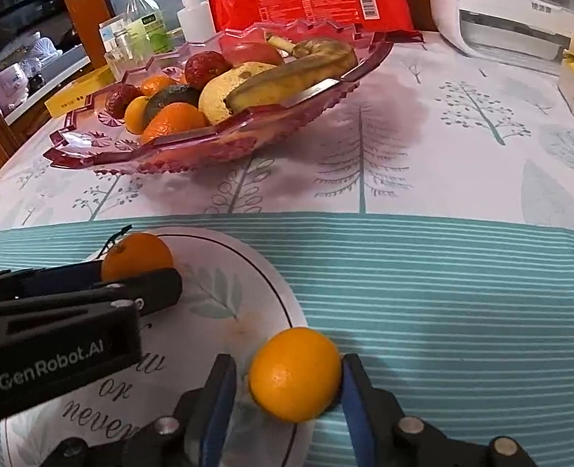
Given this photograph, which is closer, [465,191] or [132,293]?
[132,293]

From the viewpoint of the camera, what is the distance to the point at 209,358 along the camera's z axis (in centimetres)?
13.8

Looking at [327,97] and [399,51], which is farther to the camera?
[399,51]

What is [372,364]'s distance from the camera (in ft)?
0.405

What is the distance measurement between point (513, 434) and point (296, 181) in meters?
0.187

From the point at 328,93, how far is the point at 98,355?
0.149m

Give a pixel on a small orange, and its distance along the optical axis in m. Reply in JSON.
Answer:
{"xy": [295, 374], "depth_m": 0.098}

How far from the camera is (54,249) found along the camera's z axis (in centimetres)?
22.2

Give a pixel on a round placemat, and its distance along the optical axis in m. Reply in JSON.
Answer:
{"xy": [231, 293], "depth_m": 0.160}

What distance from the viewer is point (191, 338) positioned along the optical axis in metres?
0.147

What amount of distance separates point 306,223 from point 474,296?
98mm

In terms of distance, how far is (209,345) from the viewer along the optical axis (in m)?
0.142

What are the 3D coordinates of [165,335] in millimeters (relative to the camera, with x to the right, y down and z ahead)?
(-61, 50, 150)

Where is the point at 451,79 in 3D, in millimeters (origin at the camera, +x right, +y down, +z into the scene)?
(181, -178, 305)

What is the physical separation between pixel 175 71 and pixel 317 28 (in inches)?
6.23

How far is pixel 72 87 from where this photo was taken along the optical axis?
1.729ft

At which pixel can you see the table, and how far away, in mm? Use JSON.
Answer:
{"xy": [500, 311], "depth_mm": 126}

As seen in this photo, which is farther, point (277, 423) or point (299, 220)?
point (299, 220)

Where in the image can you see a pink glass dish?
(82,146)

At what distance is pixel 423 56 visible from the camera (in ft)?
1.192

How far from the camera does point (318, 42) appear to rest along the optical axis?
0.215 m
